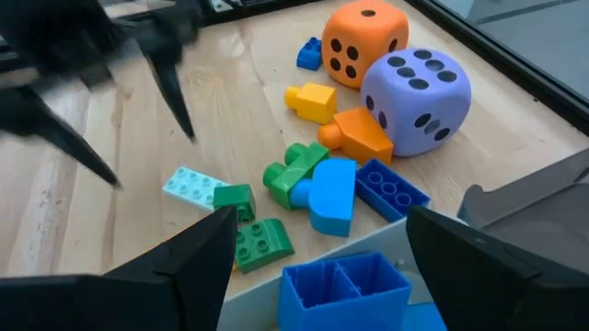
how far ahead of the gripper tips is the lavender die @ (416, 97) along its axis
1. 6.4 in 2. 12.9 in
1
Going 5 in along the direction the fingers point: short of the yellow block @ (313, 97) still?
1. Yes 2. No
1
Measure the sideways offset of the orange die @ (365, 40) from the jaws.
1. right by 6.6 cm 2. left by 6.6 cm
1
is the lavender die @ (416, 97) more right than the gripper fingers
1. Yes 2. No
1
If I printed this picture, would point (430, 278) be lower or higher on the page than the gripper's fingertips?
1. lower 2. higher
1
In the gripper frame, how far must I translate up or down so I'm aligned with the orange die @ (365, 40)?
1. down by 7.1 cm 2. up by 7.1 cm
2
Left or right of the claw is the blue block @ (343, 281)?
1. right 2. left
1
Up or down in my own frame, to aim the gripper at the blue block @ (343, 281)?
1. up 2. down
2
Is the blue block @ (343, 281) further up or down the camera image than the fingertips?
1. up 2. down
2
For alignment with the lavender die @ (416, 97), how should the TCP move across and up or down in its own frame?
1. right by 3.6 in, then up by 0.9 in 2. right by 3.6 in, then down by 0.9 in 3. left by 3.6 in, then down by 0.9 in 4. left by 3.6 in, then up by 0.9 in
1
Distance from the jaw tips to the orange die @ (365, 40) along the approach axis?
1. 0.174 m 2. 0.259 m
2
